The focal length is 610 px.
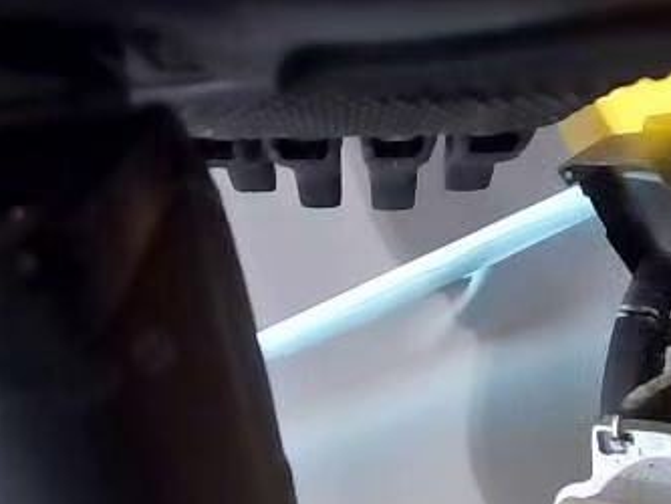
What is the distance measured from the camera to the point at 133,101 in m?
0.065

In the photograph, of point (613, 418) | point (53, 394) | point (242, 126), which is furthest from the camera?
point (613, 418)

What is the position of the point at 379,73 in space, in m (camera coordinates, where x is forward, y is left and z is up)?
(0.066, -0.005, 0.019)

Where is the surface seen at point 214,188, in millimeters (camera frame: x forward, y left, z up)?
(74, 15, 8)

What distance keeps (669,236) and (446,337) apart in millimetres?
411

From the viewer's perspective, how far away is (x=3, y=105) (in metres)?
0.059

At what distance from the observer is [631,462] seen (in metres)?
0.291

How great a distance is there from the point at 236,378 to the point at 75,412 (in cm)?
2.2

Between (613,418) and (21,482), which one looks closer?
(21,482)

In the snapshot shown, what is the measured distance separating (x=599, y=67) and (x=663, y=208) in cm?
26.3

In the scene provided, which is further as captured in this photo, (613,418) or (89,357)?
(613,418)

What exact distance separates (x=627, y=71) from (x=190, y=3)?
1.91 inches

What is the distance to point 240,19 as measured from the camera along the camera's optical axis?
0.058m

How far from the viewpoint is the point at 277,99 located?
7.1 centimetres

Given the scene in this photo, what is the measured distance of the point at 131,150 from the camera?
6.0 centimetres

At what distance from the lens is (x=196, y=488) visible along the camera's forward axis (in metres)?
0.064

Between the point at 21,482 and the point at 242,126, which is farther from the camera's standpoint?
the point at 242,126

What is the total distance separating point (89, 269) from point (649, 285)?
1.082ft

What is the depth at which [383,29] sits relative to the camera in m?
0.060

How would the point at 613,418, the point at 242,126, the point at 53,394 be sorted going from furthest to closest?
the point at 613,418 > the point at 242,126 > the point at 53,394

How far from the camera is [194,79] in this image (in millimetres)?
64

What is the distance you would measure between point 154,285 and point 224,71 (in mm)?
24

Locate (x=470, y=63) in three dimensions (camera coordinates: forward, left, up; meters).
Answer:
(0.066, -0.014, 0.020)
